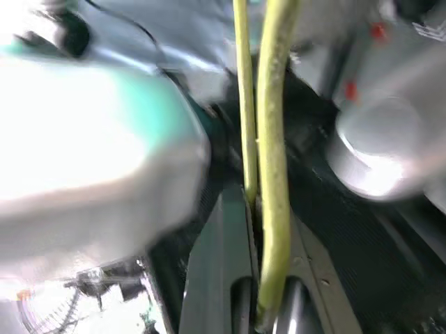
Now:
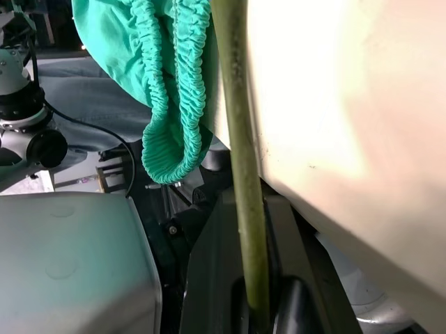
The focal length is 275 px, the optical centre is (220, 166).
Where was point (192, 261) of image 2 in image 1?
on the gripper
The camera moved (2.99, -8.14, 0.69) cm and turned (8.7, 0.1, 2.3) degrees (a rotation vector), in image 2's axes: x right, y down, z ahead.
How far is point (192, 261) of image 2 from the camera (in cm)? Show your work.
In image 1: it moves with the camera, so can't triangulate
Estimated depth ≈ 6.4 cm
